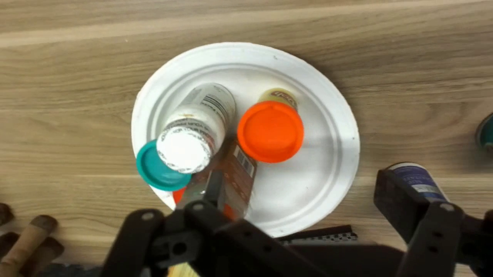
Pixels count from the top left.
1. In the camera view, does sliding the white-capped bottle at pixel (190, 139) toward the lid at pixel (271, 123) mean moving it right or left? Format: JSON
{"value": "right"}
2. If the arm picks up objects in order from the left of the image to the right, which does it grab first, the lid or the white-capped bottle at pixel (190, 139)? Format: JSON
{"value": "the white-capped bottle"}
